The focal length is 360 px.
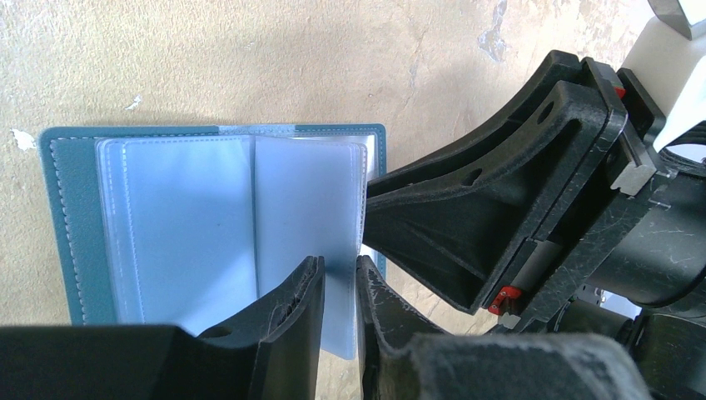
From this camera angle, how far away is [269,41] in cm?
16.6

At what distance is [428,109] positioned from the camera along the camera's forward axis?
0.234m

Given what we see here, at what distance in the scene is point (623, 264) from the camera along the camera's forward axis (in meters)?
0.126

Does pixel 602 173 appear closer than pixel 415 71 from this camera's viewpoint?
Yes

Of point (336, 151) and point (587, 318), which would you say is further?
point (587, 318)

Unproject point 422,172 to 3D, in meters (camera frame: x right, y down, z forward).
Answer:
(0.030, -0.015, 0.168)

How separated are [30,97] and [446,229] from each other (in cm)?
16.2

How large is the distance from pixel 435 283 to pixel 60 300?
155 millimetres

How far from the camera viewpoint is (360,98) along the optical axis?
0.661 ft

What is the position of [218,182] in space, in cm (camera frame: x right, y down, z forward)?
(-5.8, -0.9, 14.8)

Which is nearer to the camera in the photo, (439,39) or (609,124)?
(609,124)

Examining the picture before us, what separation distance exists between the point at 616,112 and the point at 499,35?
19.0 centimetres

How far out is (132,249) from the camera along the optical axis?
0.126 metres

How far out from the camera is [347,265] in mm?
145

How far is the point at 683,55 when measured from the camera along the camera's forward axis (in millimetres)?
103

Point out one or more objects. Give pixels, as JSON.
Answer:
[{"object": "open card holder", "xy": [71, 224]}]

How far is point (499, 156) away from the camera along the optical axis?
128mm

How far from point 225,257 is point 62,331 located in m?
0.127
